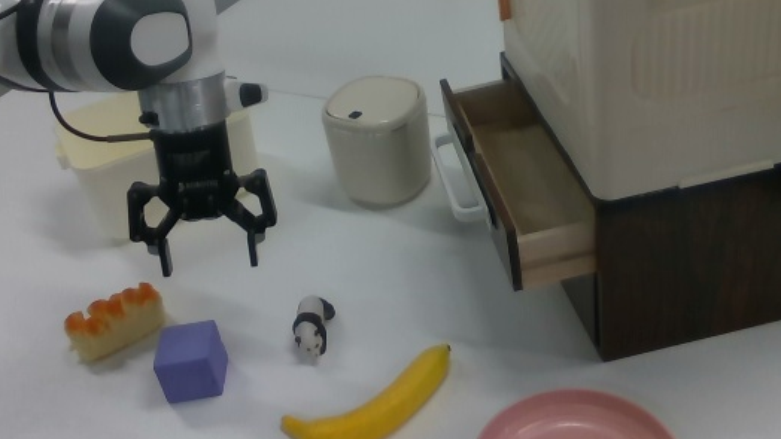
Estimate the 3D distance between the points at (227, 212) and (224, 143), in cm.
7.3
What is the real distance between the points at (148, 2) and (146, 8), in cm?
0.8
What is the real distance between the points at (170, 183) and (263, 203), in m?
0.10
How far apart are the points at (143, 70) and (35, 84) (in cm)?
11.8
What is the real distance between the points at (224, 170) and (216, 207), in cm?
4.2
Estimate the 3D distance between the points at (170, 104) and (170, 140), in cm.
4.0
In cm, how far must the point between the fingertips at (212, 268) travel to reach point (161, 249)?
5.9
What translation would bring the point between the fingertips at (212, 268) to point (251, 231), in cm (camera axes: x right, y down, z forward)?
4.6, -4.2, -2.2
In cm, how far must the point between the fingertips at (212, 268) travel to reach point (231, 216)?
7.3
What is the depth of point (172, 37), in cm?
81.8
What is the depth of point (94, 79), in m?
0.79
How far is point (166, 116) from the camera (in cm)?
88.3
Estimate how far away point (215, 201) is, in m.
0.94
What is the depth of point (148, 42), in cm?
79.5
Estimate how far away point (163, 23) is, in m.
0.81
